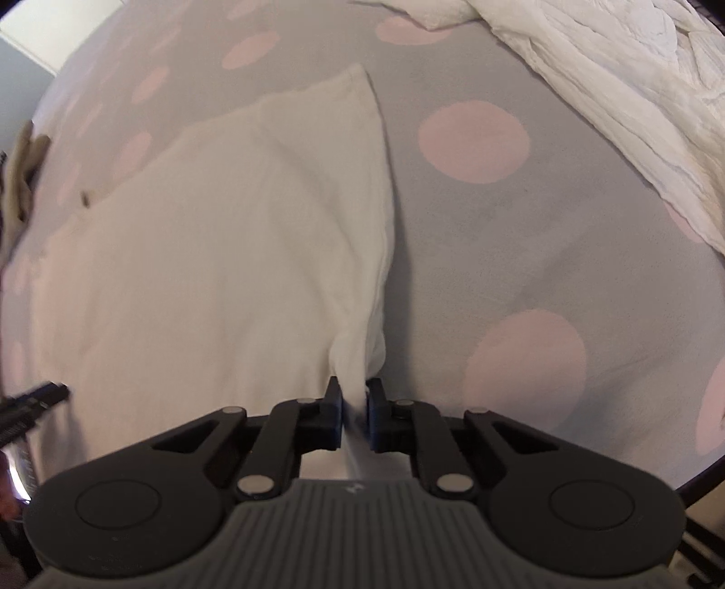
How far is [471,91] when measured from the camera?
0.195m

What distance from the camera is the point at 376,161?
0.203 meters

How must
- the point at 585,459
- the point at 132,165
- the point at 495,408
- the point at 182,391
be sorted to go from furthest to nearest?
the point at 132,165 > the point at 182,391 > the point at 495,408 > the point at 585,459

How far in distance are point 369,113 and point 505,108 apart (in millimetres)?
95

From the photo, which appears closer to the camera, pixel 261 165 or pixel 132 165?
pixel 261 165

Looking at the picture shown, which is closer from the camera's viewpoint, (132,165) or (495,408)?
(495,408)

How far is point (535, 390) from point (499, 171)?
0.420 feet

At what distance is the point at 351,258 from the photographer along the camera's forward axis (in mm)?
189

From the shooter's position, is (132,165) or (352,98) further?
(132,165)

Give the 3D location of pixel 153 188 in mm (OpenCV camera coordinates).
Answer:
(-197, -112, 264)

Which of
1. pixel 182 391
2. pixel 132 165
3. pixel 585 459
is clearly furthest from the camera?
pixel 132 165

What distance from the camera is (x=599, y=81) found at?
0.493ft

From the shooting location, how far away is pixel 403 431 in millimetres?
89

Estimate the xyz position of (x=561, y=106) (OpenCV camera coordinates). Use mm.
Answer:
(141, -140, 175)

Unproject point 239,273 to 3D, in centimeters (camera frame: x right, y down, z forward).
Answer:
(-8.1, -2.1, 21.6)

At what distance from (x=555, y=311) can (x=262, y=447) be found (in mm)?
159

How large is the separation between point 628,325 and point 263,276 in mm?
224

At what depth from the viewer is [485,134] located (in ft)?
0.614

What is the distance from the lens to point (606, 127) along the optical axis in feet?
0.515

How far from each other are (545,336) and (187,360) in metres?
0.230

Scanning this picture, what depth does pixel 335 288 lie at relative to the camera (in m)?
0.186

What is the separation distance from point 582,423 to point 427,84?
0.244m

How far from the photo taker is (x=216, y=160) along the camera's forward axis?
0.805ft
